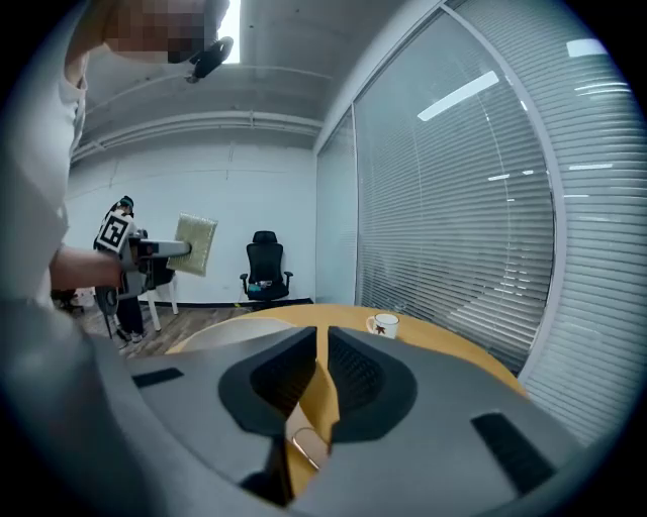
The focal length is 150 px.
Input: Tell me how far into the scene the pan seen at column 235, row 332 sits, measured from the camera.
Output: 37.0cm or so.
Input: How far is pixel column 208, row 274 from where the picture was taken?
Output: Estimated at 199.3cm.
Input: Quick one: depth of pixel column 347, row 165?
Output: 127.3cm.
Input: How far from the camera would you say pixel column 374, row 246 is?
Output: Approximately 98.7cm.
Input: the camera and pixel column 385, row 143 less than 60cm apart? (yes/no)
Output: no
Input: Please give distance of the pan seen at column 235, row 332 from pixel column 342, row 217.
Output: Close to 126.5cm.
